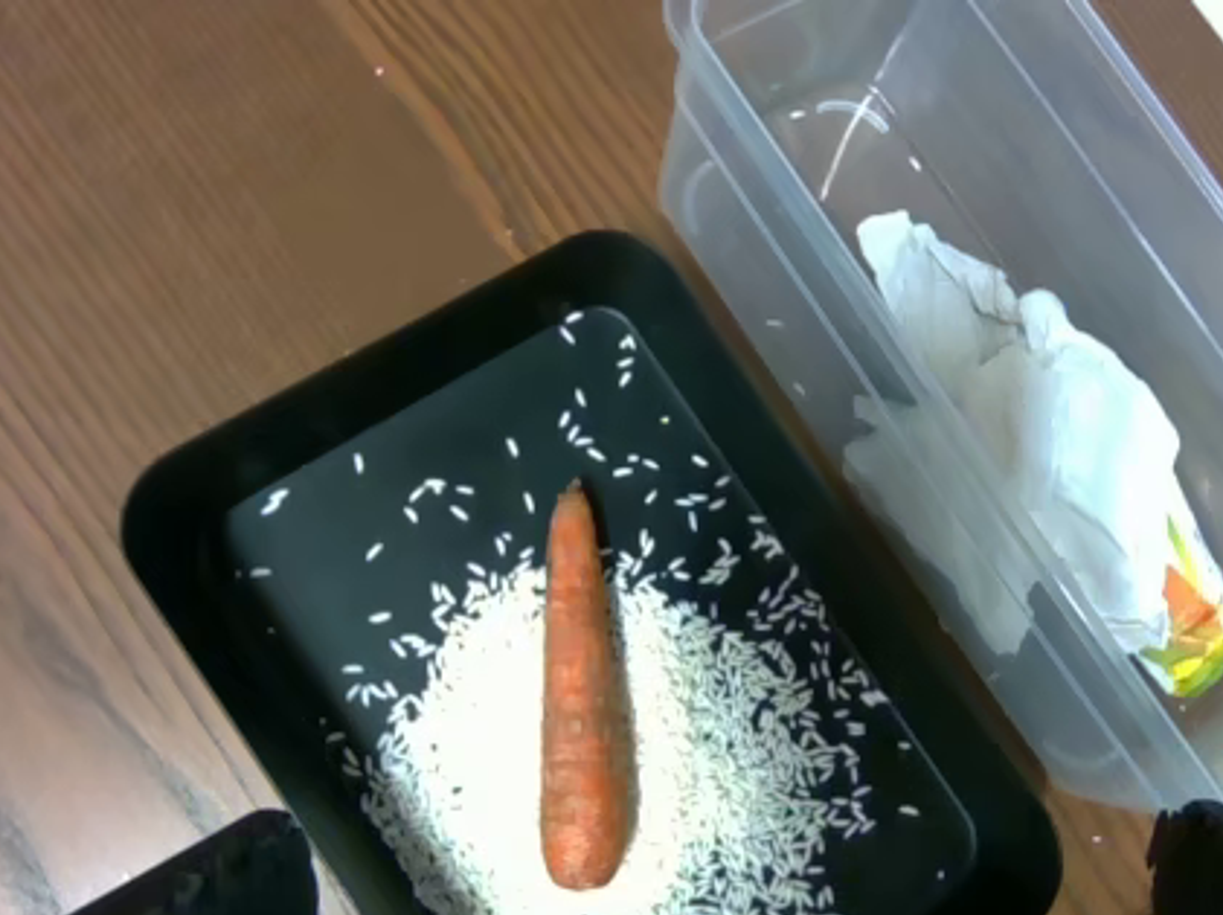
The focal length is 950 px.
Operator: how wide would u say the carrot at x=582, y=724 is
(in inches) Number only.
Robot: 0.9
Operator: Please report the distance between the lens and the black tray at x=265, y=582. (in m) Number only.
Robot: 0.304
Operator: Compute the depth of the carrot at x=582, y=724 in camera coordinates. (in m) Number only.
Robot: 0.292
